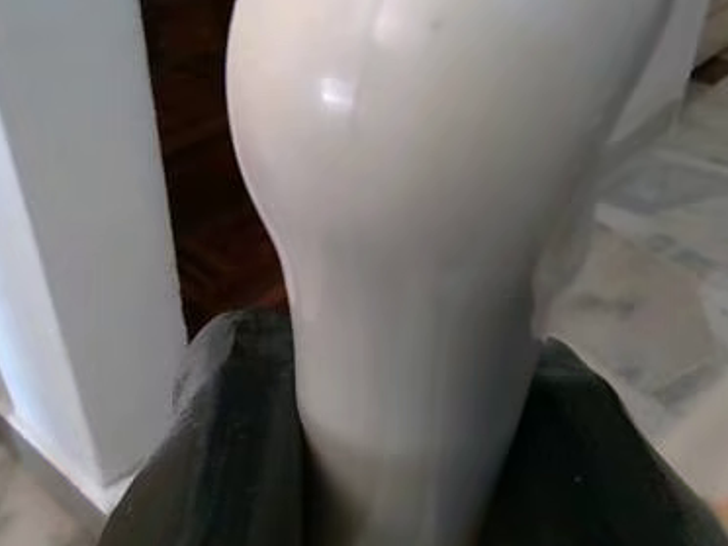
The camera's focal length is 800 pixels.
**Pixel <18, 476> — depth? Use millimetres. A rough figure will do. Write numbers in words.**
One thousand sixty-three millimetres

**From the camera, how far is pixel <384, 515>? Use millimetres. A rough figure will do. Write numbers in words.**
Seventy-four millimetres

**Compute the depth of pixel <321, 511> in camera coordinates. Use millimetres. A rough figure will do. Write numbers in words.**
Seventy-seven millimetres

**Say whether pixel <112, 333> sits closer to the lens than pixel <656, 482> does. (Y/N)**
N

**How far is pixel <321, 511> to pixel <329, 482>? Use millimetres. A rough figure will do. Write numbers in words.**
Five millimetres

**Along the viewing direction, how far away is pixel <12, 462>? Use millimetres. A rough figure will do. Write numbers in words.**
One thousand eighty-two millimetres

